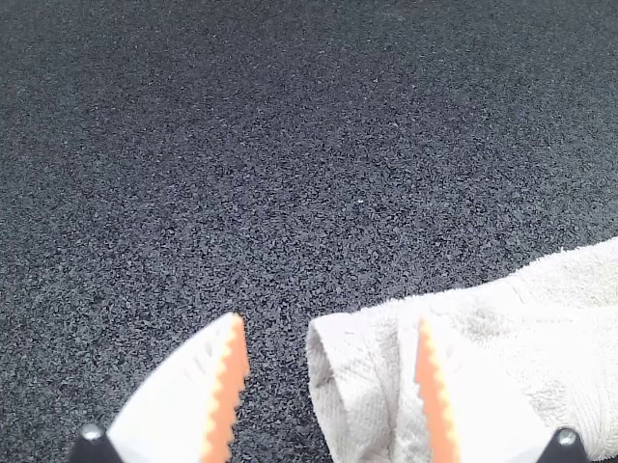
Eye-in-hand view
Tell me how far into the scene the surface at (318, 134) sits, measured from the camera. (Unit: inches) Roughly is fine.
11 inches
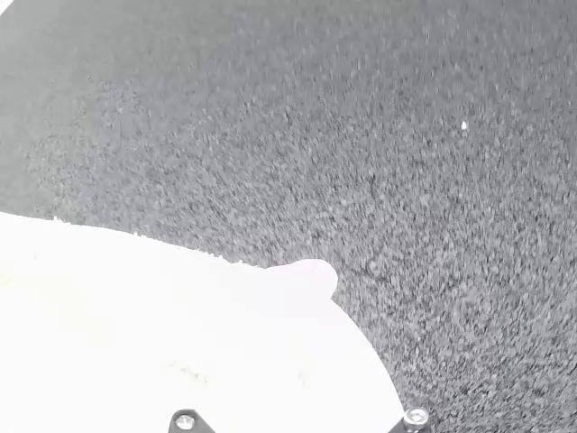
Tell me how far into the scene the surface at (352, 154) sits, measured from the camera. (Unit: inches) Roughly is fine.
8 inches
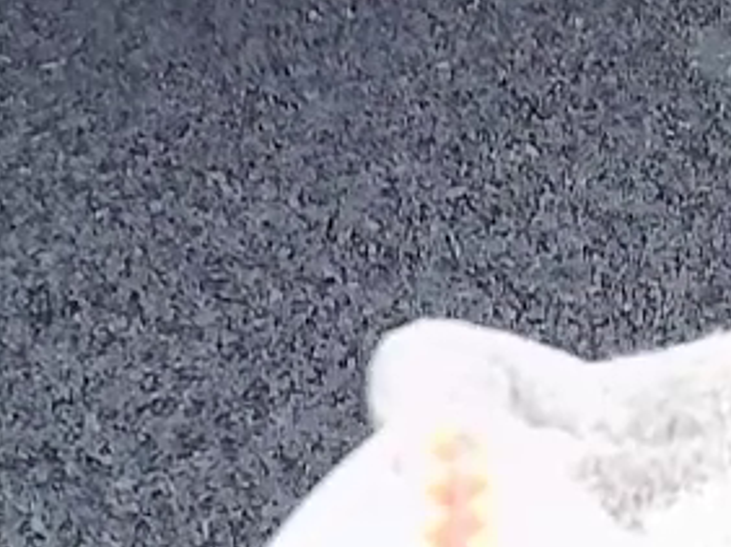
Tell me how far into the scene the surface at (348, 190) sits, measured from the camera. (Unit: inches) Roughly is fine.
10 inches
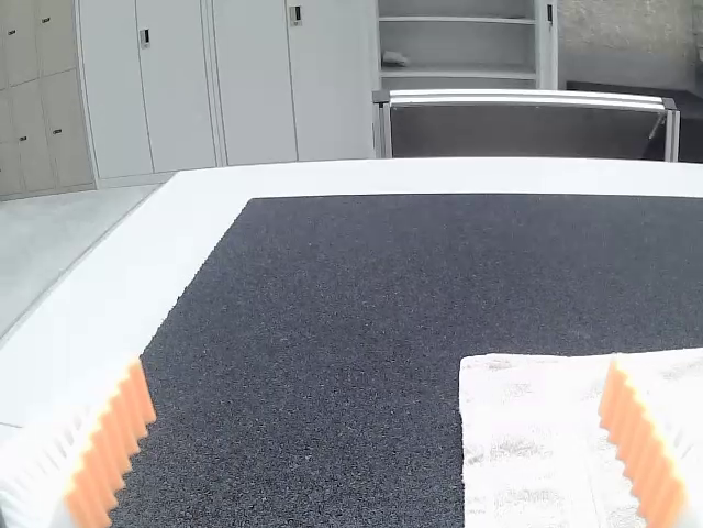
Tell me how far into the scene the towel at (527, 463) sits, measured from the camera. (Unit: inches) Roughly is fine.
15 inches
